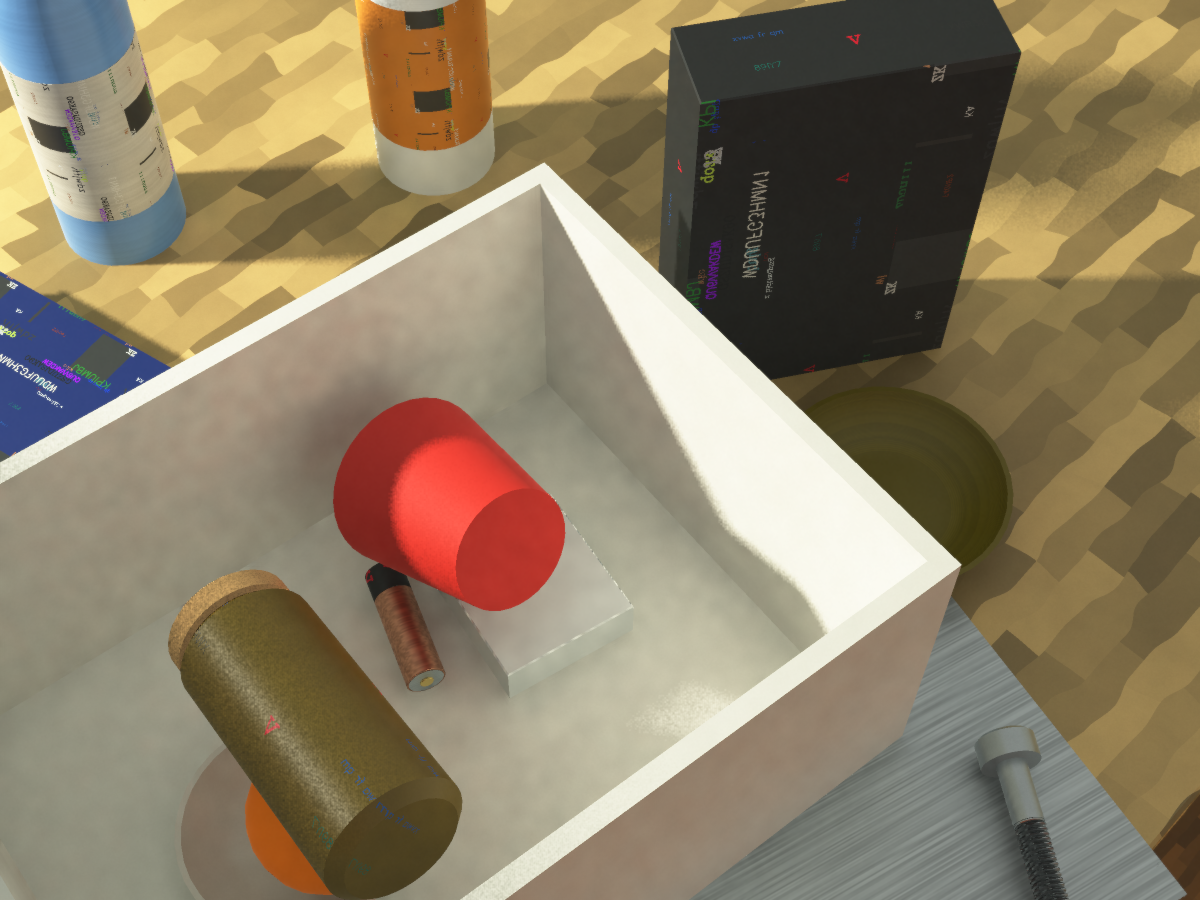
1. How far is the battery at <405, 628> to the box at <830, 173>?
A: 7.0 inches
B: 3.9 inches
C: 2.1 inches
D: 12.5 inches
D: 12.5 inches
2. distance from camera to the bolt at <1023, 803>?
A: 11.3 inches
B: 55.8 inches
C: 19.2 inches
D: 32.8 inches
D: 32.8 inches
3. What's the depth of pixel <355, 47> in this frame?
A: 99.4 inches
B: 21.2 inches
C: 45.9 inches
C: 45.9 inches
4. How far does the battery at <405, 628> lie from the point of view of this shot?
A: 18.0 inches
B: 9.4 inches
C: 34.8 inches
C: 34.8 inches
